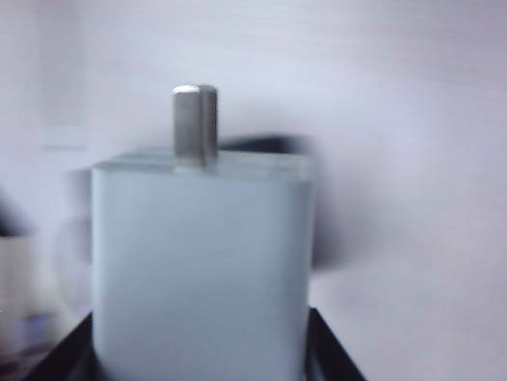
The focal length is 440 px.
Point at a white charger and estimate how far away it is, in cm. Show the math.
Location: (200, 256)
Edges: (92, 232), (312, 232)
Apparent size = 312 - 92 = 220 px
Actual size ≈ 4.2 cm
Distance = focal length · actual size / apparent size = 440 · 4.2 / 220 = 8.4 cm
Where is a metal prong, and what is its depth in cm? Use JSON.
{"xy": [194, 120], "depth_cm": 8.9}
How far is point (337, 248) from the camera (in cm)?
23.5
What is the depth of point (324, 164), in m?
0.233
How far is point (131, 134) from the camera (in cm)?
38.4
